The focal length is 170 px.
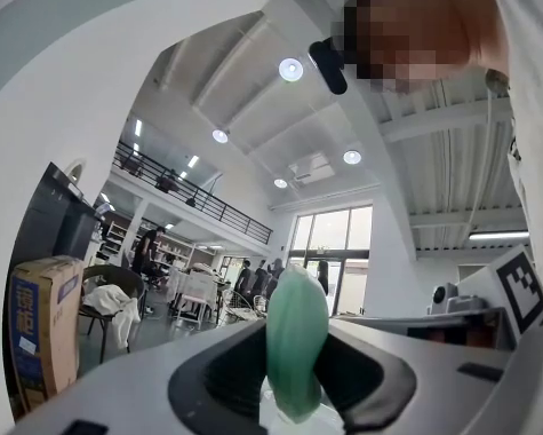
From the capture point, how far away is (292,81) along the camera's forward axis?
3.75 m

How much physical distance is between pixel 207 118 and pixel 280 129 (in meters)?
2.59

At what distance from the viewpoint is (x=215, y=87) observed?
176.80 inches

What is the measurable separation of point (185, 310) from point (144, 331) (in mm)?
1148

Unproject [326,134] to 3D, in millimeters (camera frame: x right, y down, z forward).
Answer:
(1558, -2455, 4723)

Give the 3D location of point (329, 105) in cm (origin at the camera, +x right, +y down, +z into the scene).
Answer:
(143.4, -290.2, 396.0)

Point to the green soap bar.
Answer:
[296, 339]

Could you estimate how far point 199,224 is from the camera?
5611 millimetres

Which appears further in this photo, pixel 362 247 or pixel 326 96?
pixel 362 247

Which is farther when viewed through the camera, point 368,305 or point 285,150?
point 285,150

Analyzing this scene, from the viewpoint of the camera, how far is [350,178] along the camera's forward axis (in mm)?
5286

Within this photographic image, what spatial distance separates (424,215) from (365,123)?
2102 millimetres

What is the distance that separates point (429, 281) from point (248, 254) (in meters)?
6.25

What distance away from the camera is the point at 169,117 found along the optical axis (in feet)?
15.99

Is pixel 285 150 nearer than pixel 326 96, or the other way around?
pixel 326 96

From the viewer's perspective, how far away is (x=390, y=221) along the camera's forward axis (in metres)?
4.17

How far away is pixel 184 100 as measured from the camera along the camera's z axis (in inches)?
191.62

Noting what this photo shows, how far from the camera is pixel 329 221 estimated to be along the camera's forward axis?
5846 mm
